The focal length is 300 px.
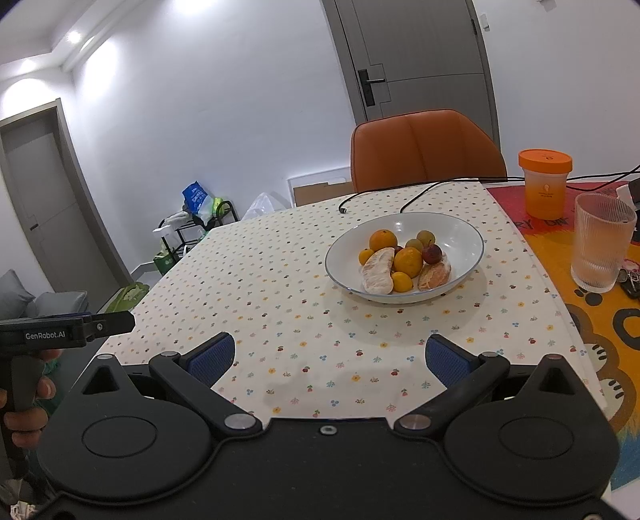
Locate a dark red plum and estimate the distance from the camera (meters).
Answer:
(432, 254), 0.338 meters

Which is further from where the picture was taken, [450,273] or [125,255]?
[125,255]

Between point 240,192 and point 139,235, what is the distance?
1225 millimetres

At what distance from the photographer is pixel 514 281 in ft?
1.01

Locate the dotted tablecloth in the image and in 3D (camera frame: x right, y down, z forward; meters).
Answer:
[279,288], at (-0.072, 0.034, 0.433)

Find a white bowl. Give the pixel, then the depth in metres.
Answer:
[464,236], 0.374 metres

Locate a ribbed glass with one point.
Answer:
[602, 244]

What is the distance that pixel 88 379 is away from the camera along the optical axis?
6.0 cm

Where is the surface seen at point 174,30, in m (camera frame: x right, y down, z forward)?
(-1.083, -1.642, 1.387)

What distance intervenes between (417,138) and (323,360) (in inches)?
28.24

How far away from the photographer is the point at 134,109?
5.692 ft

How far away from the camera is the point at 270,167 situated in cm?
188.7

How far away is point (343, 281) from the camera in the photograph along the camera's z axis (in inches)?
14.38

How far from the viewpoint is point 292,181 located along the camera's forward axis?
189.2cm

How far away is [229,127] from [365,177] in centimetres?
146.2

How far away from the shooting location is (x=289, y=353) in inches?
12.29

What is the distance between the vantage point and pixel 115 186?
213.3 centimetres

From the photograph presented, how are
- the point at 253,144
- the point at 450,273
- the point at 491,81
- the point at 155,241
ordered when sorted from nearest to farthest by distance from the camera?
the point at 450,273 < the point at 491,81 < the point at 253,144 < the point at 155,241

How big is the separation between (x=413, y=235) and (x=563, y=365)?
15.04 inches

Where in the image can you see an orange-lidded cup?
[545,184]

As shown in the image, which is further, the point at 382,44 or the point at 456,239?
the point at 382,44

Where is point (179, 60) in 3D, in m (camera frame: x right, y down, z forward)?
(-1.033, -1.420, 1.515)
